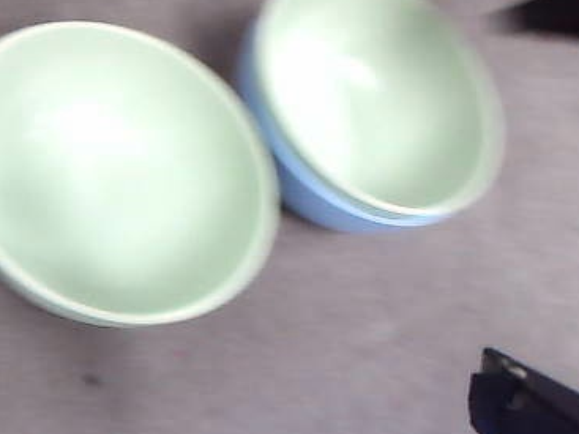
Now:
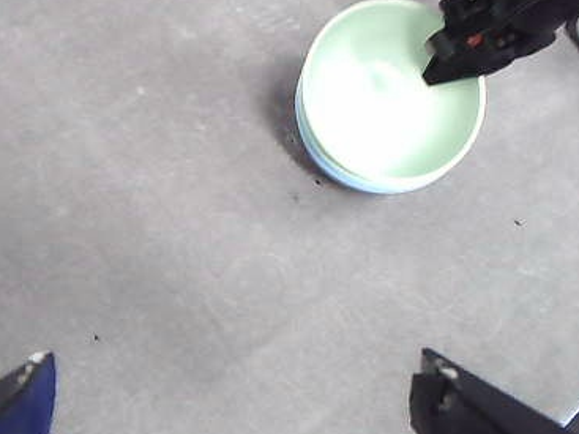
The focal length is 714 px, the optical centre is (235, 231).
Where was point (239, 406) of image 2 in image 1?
[288, 285]
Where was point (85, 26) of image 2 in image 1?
out of view
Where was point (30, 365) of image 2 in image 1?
on the gripper
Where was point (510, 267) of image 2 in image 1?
out of view
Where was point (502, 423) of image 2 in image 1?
on the gripper
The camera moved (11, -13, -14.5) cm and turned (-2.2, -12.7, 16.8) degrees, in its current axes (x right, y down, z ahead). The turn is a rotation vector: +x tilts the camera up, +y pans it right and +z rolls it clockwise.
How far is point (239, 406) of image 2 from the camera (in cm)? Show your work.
In image 1: (288, 285)
Lens distortion: small
With the camera's turn undone = (288, 285) rotated by (2.2, 12.7, -16.8) degrees = (460, 217)
Parallax in x = 460 - 239 = 221 px
Pixels from centre = 460 - 235 = 225 px
Depth = (focal length · move right - pixels from centre · move ahead) / parallax = (714 · 11 - 225 · (-14.5)) / 221 = (7854 - (-3262.5)) / 221 = 11116.5 / 221 = 50.3 cm
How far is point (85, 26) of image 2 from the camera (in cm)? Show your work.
In image 1: out of view, so can't triangulate
Depth ≈ 64.2 cm
